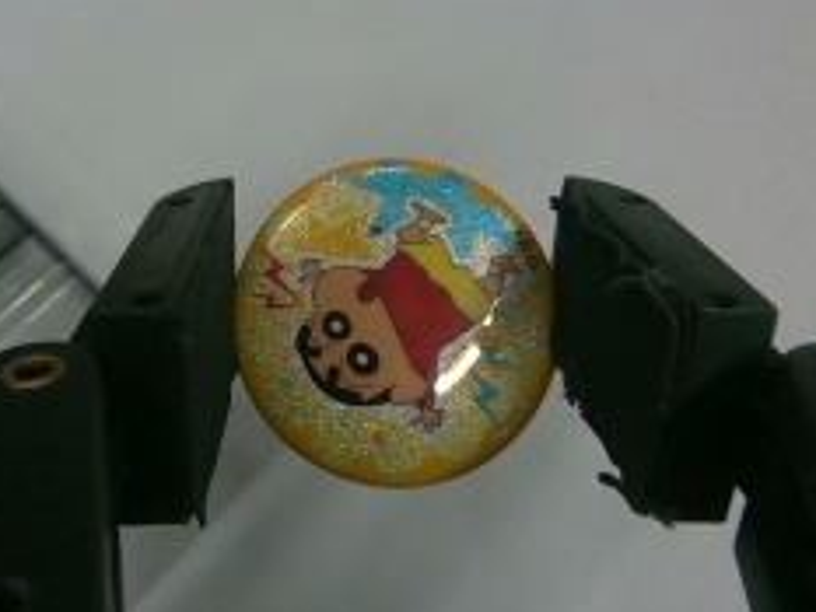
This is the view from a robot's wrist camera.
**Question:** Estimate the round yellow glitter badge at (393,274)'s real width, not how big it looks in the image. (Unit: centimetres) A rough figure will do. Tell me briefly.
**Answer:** About 4 cm, judging by the image.

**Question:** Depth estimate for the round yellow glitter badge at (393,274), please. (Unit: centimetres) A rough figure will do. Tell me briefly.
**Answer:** Roughly 9 cm from the viewpoint.

